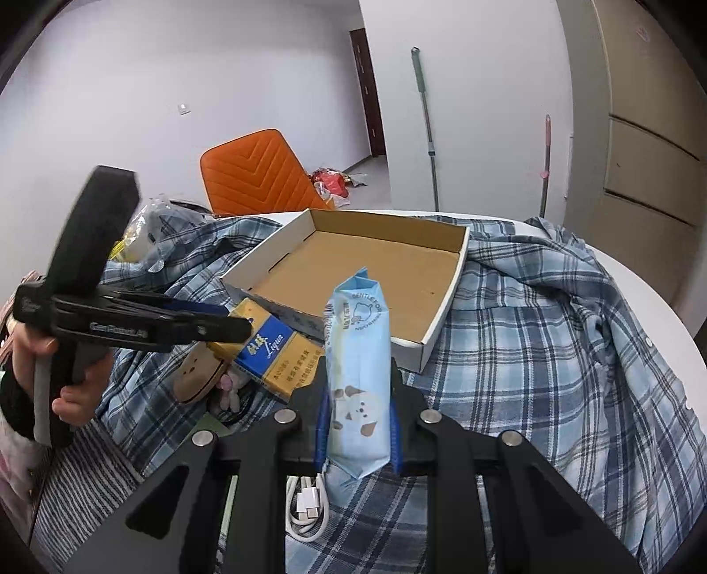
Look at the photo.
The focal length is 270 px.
**Could you estimate the x, y, z coordinates of the light-blue tissue pack relative to the camera? I'd like them in millimetres, and the axes are x right, y down, z forward.**
(2, 11, 106)

